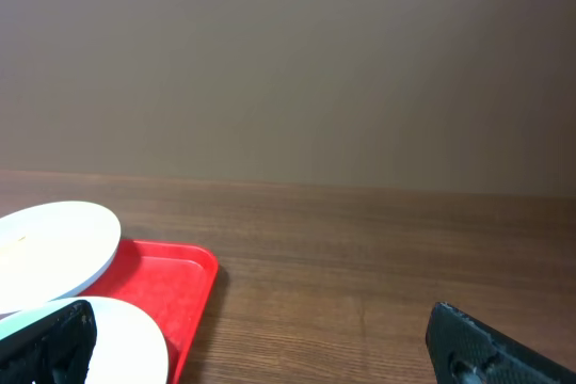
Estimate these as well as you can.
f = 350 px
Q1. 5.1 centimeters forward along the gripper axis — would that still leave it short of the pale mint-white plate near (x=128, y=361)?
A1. yes

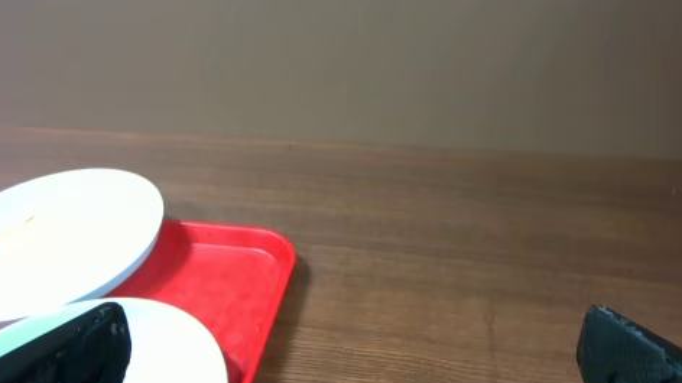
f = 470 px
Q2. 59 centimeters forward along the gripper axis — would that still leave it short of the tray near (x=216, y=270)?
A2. no

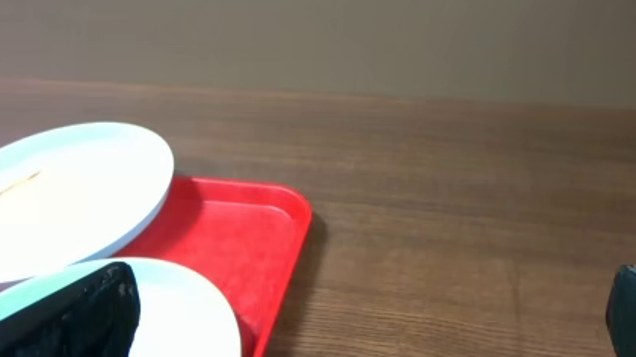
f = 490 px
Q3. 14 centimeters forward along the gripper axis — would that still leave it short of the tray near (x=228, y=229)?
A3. yes

